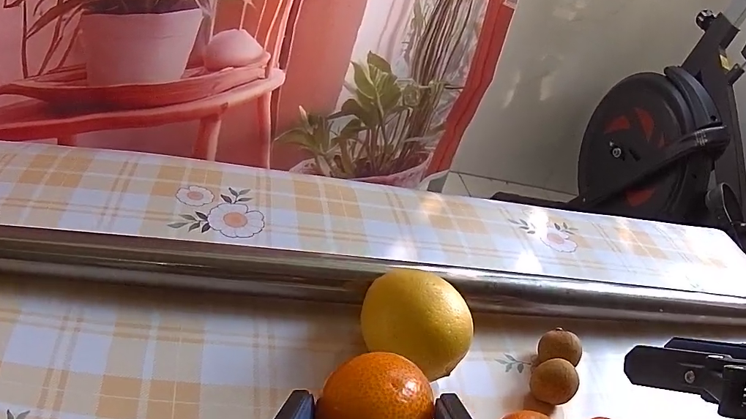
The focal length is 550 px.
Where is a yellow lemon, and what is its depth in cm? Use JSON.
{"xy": [416, 316], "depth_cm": 26.4}
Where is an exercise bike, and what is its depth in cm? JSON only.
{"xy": [659, 148], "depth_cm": 114.6}
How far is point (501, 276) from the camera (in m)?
0.338
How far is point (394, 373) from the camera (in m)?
0.144
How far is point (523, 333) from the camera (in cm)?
34.8
